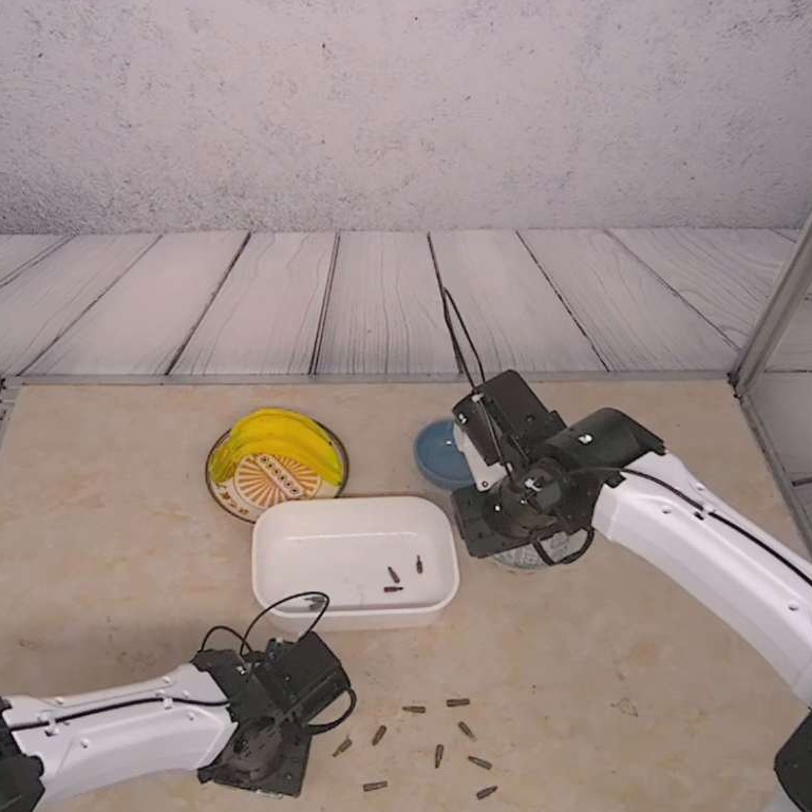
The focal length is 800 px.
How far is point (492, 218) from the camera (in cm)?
106.3
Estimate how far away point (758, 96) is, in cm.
93.8
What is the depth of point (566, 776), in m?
0.853
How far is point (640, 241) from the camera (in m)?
1.089
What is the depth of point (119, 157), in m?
0.995
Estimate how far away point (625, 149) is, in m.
0.992
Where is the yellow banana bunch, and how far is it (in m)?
(267, 431), 1.093 m
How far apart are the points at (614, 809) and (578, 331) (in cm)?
67.3
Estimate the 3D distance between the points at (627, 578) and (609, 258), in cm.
44.1
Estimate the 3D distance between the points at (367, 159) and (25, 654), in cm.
73.5
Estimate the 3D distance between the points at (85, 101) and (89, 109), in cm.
0.9
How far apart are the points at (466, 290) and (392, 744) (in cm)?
62.7
